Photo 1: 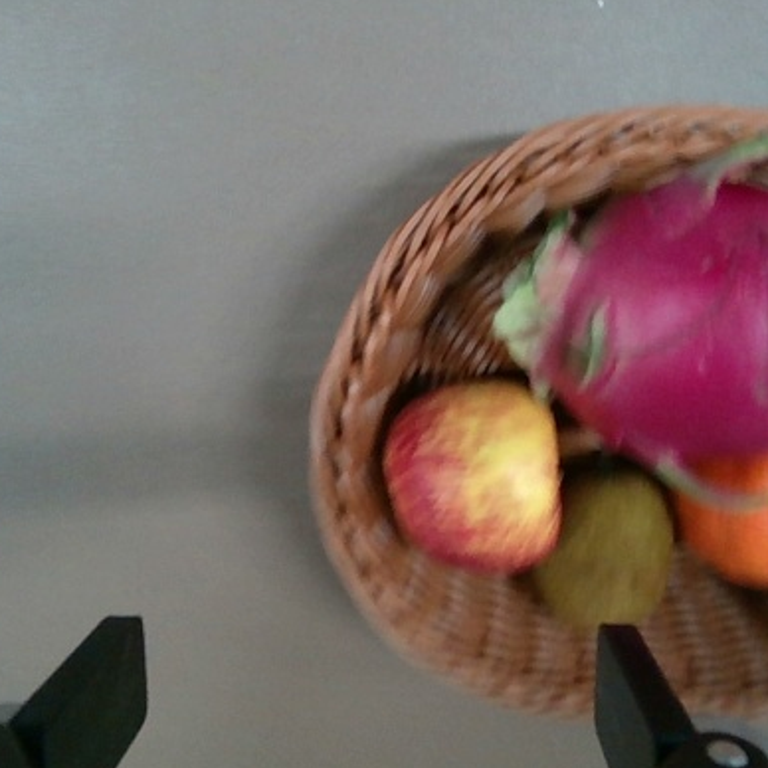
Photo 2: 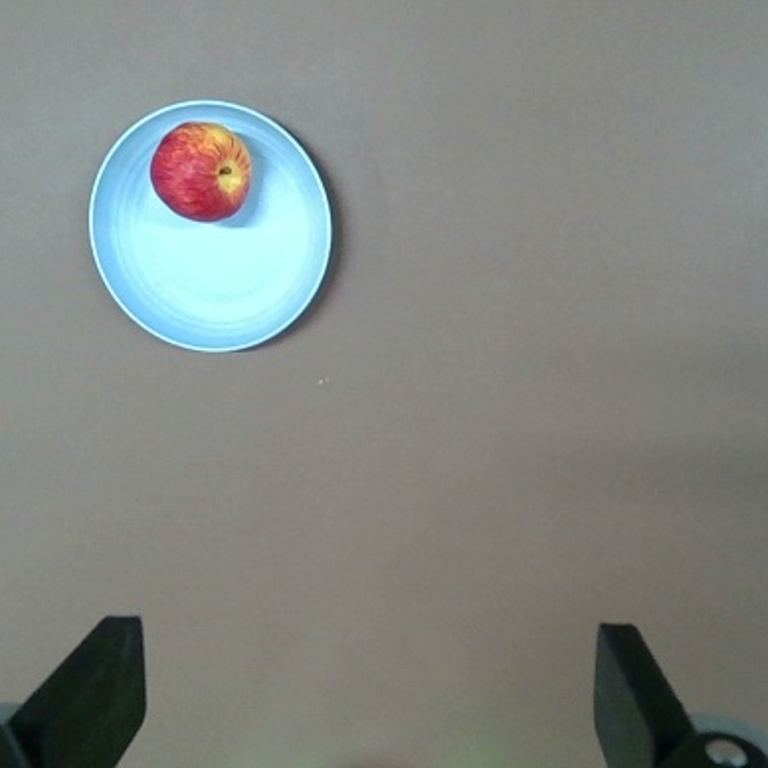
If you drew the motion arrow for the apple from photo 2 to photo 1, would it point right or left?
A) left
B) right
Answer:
B
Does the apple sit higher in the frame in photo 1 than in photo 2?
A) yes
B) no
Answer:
B
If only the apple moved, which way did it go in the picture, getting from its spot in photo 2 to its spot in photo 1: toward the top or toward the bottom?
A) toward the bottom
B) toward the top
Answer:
A
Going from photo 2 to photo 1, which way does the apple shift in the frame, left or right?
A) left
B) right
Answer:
B
